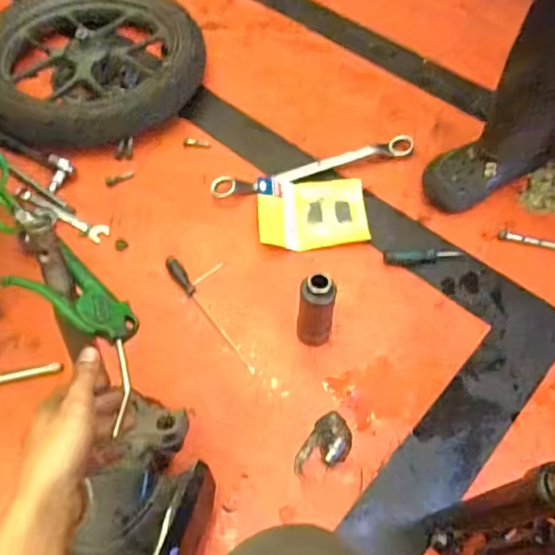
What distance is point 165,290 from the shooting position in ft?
2.902

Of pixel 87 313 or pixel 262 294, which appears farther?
pixel 262 294

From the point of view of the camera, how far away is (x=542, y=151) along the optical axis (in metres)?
1.044

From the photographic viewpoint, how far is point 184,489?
24.80 inches

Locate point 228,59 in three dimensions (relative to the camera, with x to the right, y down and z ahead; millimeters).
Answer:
(-117, -527, 1289)

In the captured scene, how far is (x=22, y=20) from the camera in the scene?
3.954 ft

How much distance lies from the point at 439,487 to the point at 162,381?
1.383 feet

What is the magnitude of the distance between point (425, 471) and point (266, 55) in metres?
1.010

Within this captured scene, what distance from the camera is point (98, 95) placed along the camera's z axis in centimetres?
114.0

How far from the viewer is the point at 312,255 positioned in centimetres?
95.1

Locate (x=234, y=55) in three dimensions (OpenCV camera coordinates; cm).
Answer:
(-10.4, -53.8, 129.3)

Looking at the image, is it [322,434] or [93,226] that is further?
[93,226]

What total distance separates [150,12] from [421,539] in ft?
3.968

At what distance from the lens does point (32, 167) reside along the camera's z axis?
1.114 meters

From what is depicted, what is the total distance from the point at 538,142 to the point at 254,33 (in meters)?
0.722

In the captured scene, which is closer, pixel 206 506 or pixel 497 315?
pixel 206 506

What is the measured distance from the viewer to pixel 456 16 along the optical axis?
1.302m

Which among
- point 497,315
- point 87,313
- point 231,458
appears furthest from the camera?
point 497,315

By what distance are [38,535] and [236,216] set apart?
0.687 metres

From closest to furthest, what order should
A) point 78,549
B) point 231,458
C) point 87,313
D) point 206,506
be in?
point 87,313 → point 78,549 → point 206,506 → point 231,458

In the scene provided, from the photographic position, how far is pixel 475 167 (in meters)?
0.984

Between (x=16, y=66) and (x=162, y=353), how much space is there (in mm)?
806

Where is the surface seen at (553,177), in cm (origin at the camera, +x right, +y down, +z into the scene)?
(56.0, -20.4, 108.4)
